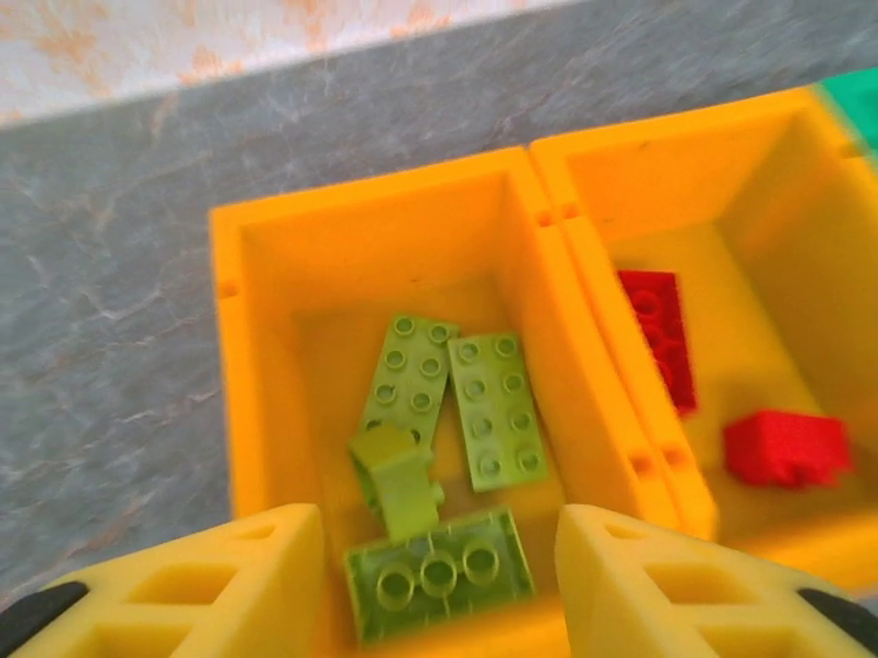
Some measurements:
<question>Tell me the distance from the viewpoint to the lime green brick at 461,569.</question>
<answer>20 cm</answer>
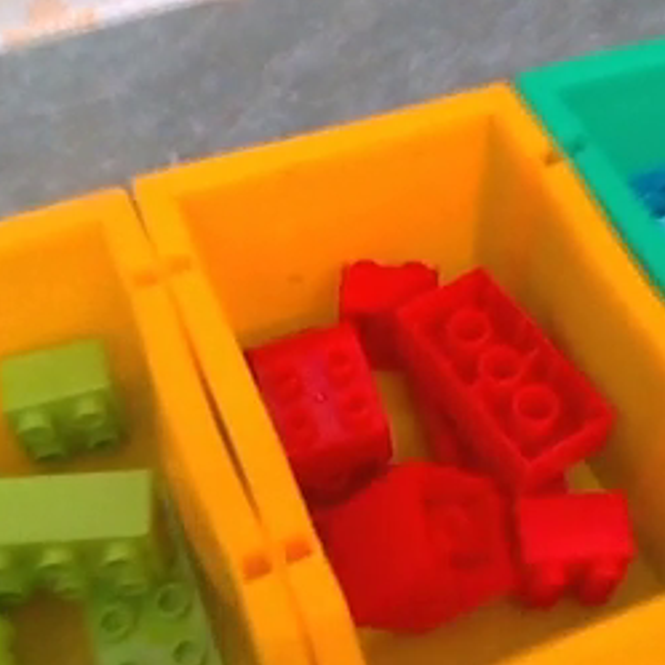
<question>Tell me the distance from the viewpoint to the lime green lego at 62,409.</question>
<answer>31 cm</answer>
